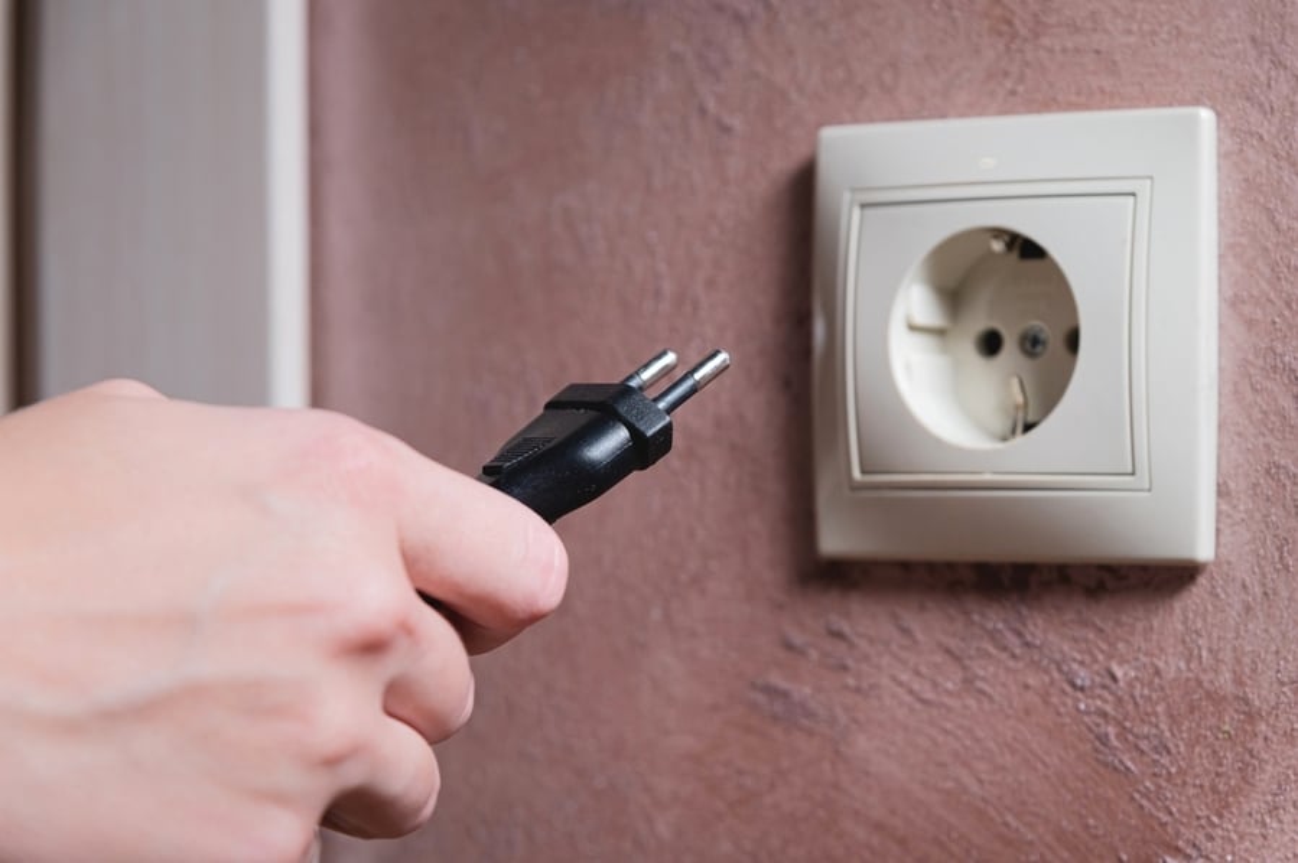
Prompt: What's the depth to the black electric plug, in m?
Response: roughly 0.325 meters

Prompt: Quick check: width of the beige socket cover, in m?
Response: roughly 0.080 meters

Prompt: The metal pin near x=693, y=380 width, in m?
Response: roughly 0.004 meters

